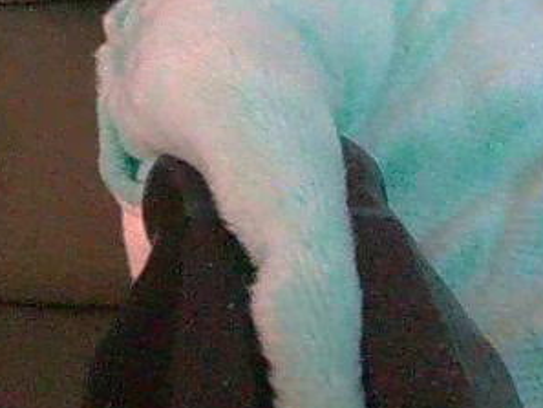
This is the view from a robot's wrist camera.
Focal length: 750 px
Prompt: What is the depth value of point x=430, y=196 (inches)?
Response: 4.4 in.

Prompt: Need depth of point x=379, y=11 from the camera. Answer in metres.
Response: 0.118 m.

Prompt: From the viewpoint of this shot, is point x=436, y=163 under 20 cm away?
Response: Yep.

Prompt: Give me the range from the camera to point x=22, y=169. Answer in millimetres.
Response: 520 mm.

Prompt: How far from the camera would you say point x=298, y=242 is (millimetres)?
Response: 65 mm.

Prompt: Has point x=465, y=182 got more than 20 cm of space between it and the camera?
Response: Nope.

